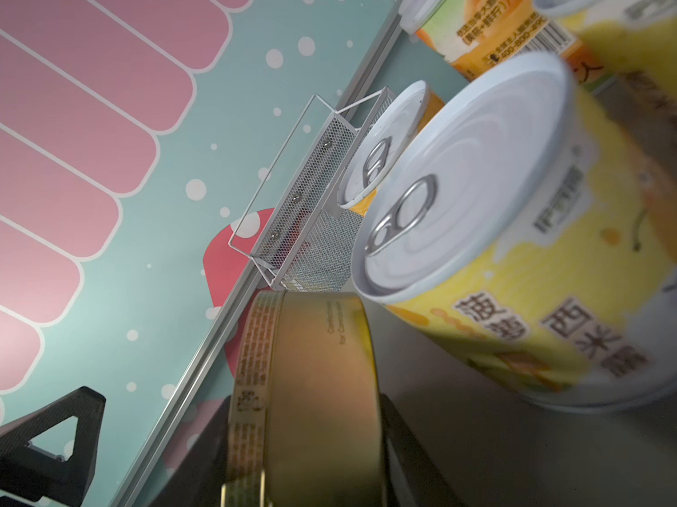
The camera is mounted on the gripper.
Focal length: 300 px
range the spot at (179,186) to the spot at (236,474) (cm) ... 45.2
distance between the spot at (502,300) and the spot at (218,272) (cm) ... 45.5
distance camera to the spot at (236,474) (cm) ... 7.2
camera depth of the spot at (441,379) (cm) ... 13.7
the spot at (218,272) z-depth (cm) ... 46.2
